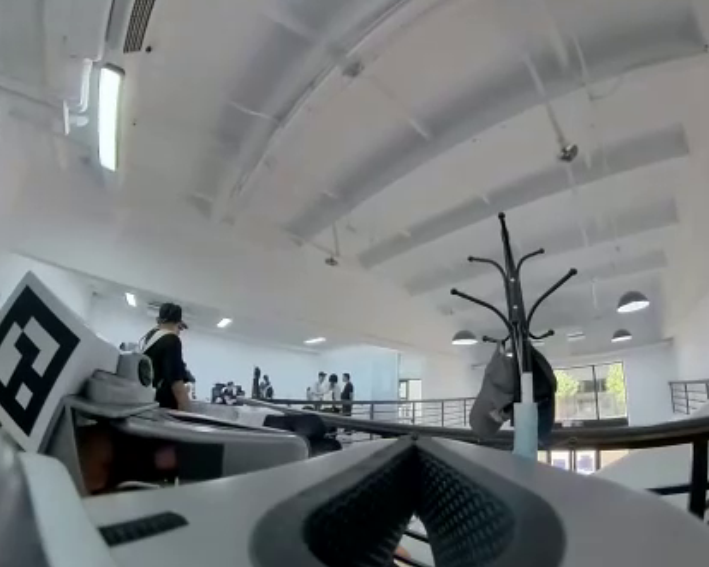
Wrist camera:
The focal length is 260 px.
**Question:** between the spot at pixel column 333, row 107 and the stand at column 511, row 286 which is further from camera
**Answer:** the spot at pixel column 333, row 107

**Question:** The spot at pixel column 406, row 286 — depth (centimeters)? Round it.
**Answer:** ~580 centimeters

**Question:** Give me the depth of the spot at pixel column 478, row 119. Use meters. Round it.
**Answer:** ~2.20 meters

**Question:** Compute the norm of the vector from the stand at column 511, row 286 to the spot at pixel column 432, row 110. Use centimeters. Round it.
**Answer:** ~241 centimeters

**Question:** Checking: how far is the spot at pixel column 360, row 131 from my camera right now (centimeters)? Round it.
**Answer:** ~269 centimeters

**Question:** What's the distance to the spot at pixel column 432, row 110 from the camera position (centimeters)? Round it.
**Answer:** ~234 centimeters

